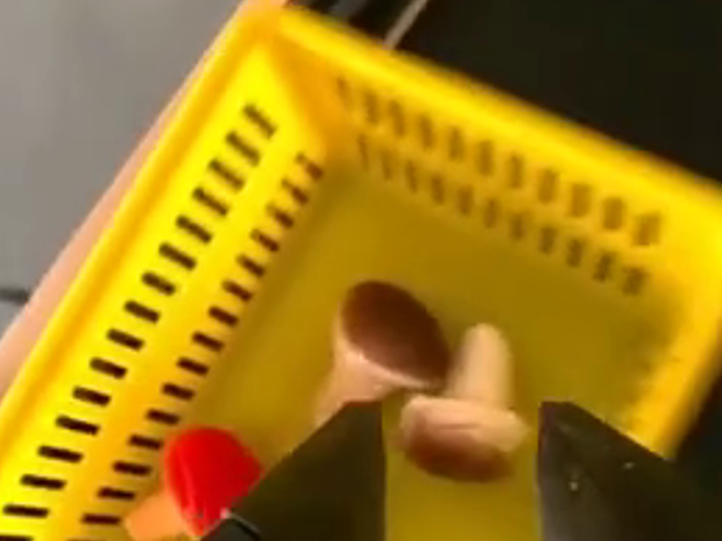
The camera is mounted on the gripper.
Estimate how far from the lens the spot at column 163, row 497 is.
20.9 centimeters
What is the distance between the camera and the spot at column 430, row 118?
17.3 centimeters
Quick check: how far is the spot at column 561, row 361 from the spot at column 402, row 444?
4.0 centimeters
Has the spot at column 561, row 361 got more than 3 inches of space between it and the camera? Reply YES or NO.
YES
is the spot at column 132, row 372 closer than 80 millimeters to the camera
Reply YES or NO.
NO
